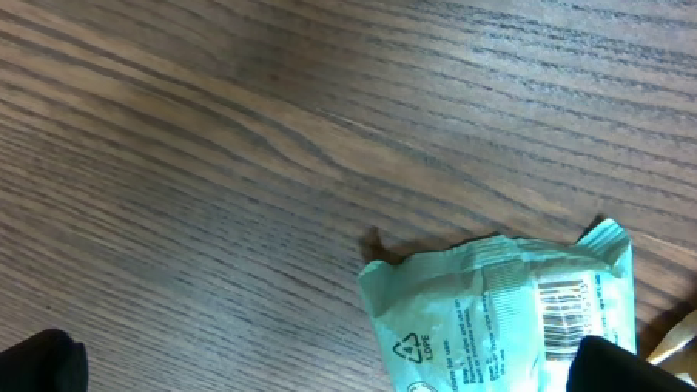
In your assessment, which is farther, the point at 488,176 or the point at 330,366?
the point at 330,366

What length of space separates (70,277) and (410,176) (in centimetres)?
13.1

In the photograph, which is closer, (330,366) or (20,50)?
(20,50)

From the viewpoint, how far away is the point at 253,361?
188 mm

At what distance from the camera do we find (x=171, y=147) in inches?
6.46

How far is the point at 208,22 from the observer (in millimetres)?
151

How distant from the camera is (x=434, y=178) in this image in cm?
16.3

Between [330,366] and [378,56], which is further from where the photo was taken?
[330,366]

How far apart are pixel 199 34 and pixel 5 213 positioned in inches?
3.93

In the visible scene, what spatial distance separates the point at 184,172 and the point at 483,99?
0.327 ft

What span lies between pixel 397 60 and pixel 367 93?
0.01 m

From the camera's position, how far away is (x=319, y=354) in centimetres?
18.5

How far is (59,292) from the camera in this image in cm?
18.4

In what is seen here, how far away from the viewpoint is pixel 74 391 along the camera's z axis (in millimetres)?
96

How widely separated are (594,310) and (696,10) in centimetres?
9.0

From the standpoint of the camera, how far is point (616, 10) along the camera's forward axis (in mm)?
145

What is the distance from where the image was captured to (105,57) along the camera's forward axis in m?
0.16

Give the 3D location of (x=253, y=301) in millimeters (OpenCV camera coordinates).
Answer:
(-34, 38, 180)

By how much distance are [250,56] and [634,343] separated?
0.489 ft

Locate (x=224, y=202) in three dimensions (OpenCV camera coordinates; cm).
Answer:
(-4.3, 0.2, 16.9)

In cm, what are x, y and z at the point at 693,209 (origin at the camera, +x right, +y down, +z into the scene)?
(10.7, 0.4, 16.2)
